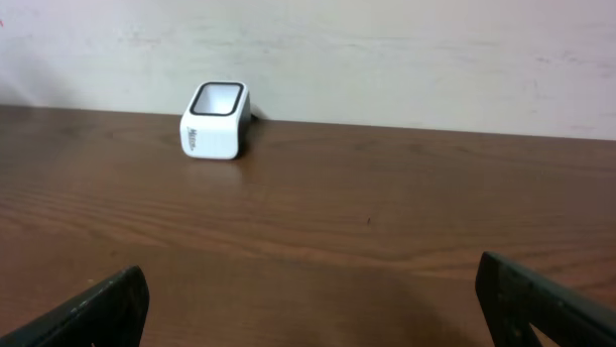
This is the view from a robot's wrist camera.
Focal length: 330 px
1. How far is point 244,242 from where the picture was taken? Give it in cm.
34.6 centimeters
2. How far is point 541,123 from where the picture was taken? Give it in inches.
21.8 inches
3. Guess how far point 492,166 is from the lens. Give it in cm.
48.0 centimeters
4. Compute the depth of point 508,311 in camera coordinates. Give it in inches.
3.2 inches
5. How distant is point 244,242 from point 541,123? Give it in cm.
53.2 centimeters
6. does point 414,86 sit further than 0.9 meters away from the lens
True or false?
false
